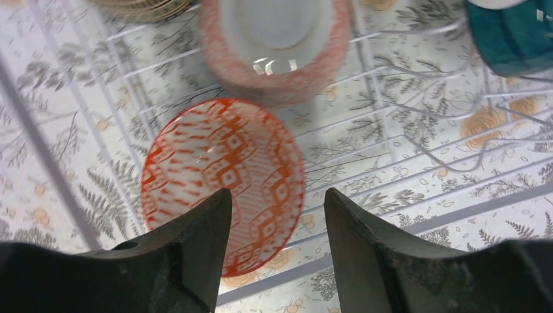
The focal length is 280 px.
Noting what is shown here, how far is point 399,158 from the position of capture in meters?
0.275

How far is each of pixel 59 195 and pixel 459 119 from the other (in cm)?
38.8

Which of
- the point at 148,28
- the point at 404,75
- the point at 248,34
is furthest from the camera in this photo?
the point at 404,75

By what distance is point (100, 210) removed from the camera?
26.9 centimetres

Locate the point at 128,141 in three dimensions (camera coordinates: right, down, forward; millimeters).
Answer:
(-138, -17, 256)

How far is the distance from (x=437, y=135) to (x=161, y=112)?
10.29 inches

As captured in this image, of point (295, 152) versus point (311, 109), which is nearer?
point (295, 152)

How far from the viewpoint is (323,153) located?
269 millimetres

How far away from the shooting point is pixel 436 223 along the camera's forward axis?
29.3 centimetres

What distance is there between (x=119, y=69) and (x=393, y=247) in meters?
0.259

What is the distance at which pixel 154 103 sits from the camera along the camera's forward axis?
0.250m

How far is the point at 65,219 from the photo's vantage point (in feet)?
0.880

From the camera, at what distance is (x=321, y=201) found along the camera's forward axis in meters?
0.280

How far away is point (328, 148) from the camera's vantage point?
26.9 cm

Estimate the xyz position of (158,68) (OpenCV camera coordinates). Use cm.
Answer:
(-10.5, -7.9, 24.4)

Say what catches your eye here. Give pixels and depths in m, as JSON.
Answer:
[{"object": "pink speckled bowl", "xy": [274, 45], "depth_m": 0.177}, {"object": "teal bowl", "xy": [515, 32], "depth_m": 0.166}, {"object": "tilted red-patterned bowl", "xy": [215, 169], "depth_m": 0.189}]

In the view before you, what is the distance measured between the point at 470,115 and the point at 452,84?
1.43 inches

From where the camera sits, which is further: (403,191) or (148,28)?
(403,191)
